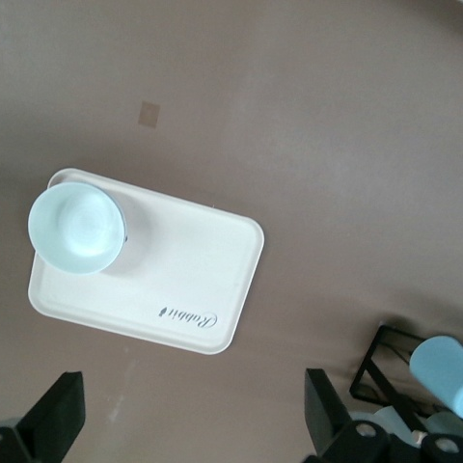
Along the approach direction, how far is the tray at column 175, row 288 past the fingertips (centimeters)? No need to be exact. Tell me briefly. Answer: 39 centimetres more.
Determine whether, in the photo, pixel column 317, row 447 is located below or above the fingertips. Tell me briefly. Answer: Pixel column 317, row 447 appears below the fingertips in the photo.
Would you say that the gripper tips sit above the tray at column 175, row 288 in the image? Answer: No.
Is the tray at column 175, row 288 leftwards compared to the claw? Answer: yes
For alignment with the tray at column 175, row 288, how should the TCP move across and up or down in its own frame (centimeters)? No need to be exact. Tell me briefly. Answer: Shift 6 centimetres to the left and 5 centimetres down.
